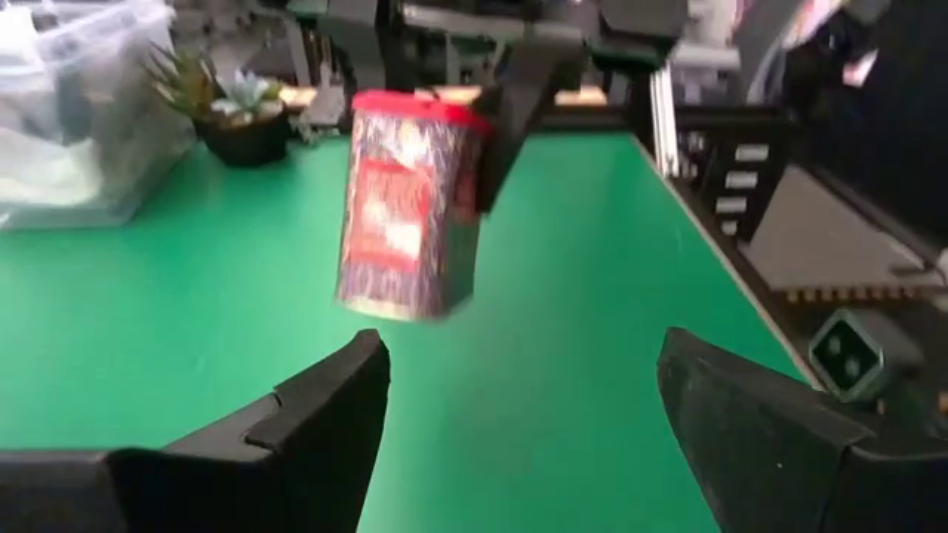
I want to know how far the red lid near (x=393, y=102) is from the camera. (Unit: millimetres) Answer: 174 mm.
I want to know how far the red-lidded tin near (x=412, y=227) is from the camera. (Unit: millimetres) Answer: 180 mm.
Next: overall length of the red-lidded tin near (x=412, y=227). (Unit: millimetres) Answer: 82 mm.
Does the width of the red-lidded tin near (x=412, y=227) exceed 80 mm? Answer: No.
